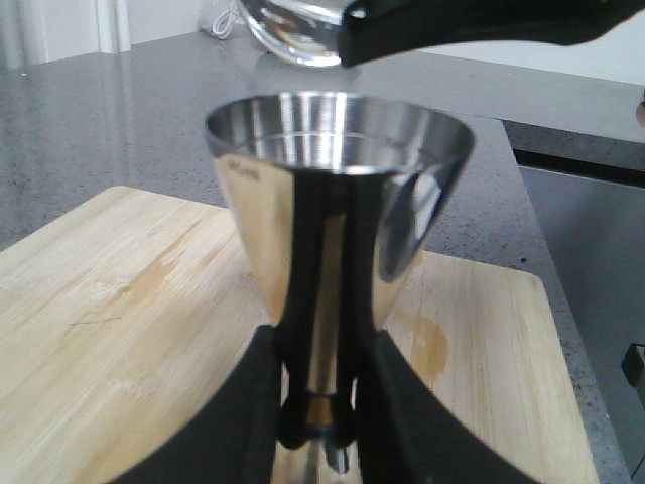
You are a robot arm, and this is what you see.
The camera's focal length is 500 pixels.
Q: How much distance separates the camera from the spot at pixel (192, 407)?
A: ~18.1 centimeters
Q: Determine the distance from the spot at pixel (250, 99) to the spot at pixel (171, 158).
A: ~35.4 centimeters
Q: Work out how far the spot at pixel (96, 461) is from the camera's viewpoint.
A: ~15.9 centimeters
Q: From the camera, how far is the spot at pixel (171, 158)?
A: ~43.7 centimeters
